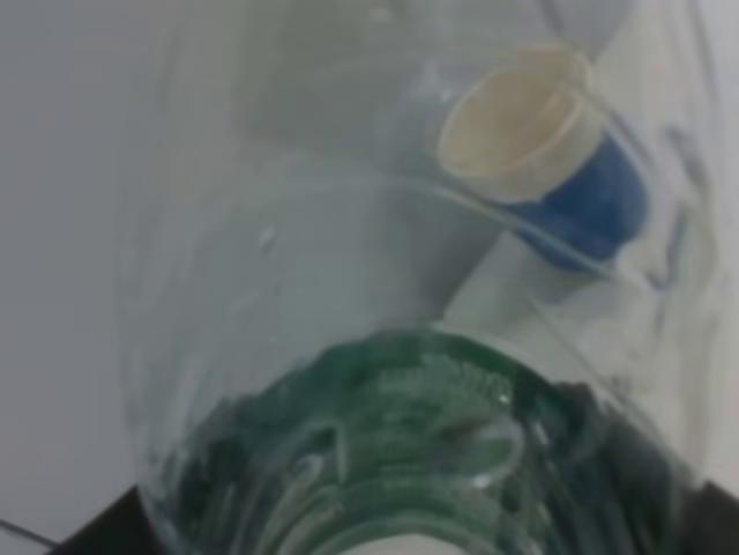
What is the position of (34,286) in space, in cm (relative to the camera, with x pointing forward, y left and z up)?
(32.5, 15.3, -0.6)

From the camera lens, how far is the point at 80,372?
346 millimetres

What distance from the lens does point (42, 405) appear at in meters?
0.342

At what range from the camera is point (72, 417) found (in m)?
0.351

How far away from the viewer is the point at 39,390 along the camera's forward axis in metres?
0.339

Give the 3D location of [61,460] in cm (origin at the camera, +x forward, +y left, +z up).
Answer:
(35.4, 15.3, -9.3)

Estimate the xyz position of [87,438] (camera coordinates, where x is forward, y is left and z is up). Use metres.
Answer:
(0.357, 0.142, -0.083)

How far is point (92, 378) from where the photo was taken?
13.76 inches

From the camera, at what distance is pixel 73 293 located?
1.098 ft

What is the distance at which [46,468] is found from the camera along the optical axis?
352 millimetres

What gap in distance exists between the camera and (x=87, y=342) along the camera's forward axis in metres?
0.344

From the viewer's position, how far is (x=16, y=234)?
0.316 metres
